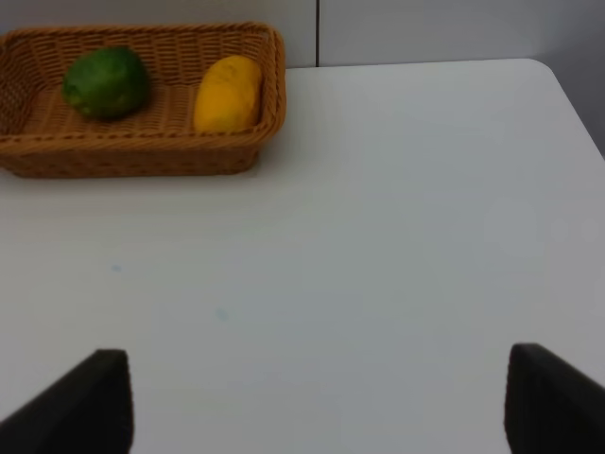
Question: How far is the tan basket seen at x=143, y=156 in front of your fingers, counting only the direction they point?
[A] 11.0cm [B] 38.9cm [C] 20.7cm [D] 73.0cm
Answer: B

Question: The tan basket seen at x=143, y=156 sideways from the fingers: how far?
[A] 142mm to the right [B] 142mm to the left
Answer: B

